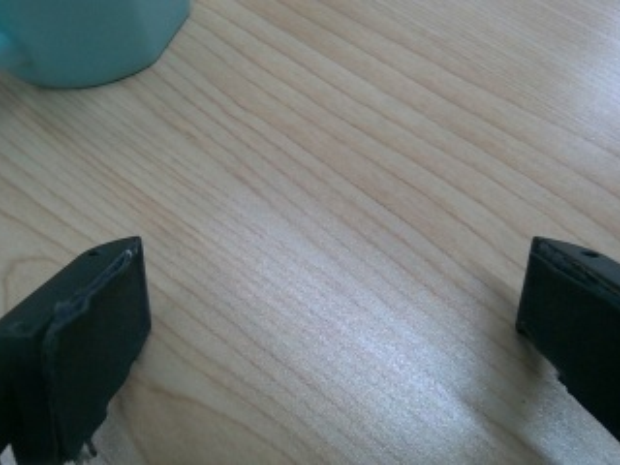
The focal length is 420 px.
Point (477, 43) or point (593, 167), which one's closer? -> Point (593, 167).
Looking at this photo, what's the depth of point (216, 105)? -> 131 millimetres.
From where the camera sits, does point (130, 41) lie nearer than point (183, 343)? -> No.
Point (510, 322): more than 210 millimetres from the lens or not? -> No.
